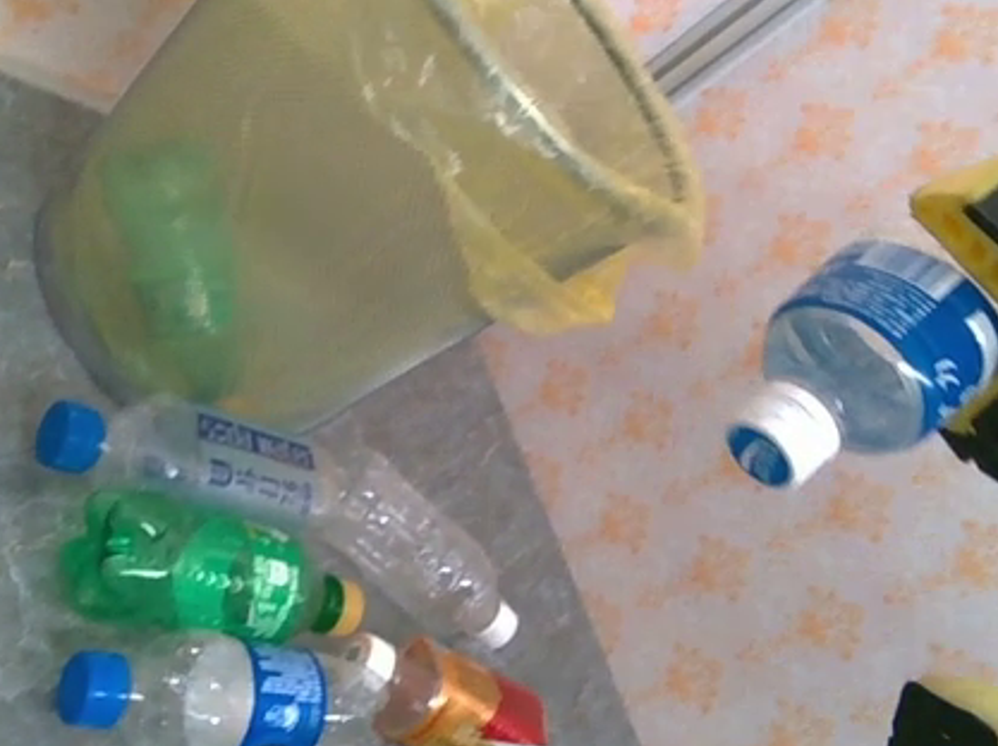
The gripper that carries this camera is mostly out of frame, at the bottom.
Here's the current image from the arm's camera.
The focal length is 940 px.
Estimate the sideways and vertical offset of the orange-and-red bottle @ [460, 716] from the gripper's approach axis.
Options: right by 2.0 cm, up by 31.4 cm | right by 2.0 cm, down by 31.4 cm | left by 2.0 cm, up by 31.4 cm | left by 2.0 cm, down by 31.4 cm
right by 2.0 cm, down by 31.4 cm
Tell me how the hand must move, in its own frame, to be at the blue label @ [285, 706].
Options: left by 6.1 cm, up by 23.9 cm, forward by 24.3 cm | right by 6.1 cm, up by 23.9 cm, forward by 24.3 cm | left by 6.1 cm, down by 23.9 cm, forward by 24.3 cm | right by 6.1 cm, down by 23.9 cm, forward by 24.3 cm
left by 6.1 cm, down by 23.9 cm, forward by 24.3 cm
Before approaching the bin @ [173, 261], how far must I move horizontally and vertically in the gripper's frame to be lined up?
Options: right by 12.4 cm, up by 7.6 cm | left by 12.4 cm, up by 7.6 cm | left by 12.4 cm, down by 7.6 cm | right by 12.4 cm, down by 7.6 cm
left by 12.4 cm, down by 7.6 cm
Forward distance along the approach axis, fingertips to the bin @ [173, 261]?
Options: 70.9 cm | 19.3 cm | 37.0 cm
37.0 cm
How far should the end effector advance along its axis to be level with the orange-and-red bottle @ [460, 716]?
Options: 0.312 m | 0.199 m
0.312 m
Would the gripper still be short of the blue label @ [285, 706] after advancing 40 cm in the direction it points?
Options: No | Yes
No
